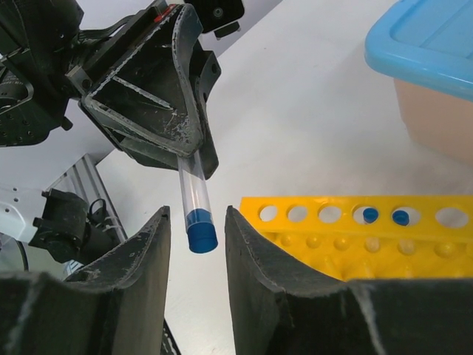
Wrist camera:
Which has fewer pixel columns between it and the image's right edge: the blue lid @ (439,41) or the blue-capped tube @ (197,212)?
the blue lid
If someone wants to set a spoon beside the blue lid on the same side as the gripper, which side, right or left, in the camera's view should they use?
left
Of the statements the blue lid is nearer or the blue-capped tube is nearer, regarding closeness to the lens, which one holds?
the blue-capped tube is nearer
